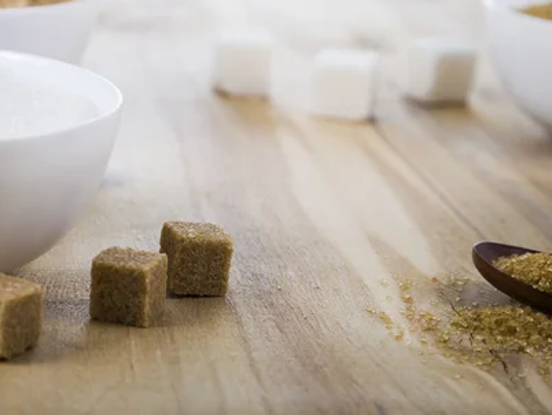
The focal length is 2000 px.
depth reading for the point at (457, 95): 60.0 cm
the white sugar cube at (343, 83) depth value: 56.9 cm
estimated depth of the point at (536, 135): 56.5 cm
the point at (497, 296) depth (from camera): 42.3 cm
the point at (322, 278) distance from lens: 42.8 cm
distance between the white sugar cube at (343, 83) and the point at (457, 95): 4.8 cm
